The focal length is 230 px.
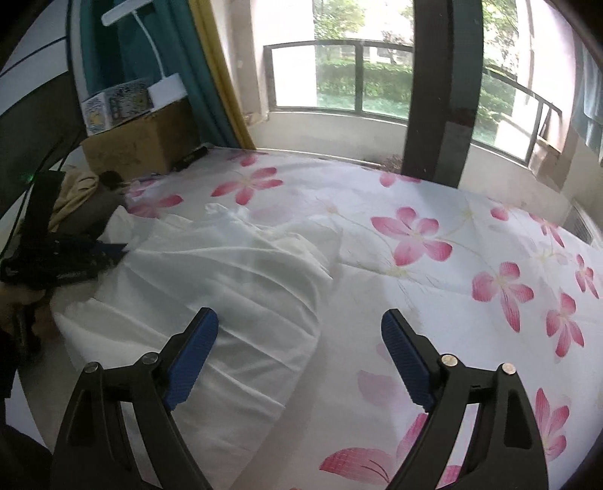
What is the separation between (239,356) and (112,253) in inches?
7.60

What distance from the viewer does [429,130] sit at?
31.1cm

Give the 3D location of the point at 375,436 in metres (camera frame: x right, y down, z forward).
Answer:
(0.049, 0.122, 0.110)

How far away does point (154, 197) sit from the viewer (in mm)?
332

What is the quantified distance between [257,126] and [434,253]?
1.97 metres

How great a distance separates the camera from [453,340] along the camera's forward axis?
0.498 feet

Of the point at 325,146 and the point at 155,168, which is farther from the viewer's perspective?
the point at 325,146

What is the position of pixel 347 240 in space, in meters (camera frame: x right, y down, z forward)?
(0.050, -0.011, 0.246)

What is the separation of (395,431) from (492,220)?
0.31 meters

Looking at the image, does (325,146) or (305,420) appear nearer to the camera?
(305,420)

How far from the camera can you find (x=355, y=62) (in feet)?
4.02

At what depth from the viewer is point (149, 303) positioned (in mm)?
133

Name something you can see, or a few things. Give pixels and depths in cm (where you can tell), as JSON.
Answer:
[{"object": "patterned carton", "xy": [113, 106]}, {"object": "cardboard box", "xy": [140, 147], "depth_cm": 33.5}, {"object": "bed", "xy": [433, 196], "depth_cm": 30.2}]

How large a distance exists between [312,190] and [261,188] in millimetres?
75

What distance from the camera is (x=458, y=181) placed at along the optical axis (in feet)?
1.19

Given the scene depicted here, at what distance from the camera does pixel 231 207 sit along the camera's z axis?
29.8cm

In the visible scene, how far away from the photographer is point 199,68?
290 millimetres

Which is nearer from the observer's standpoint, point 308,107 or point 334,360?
point 334,360
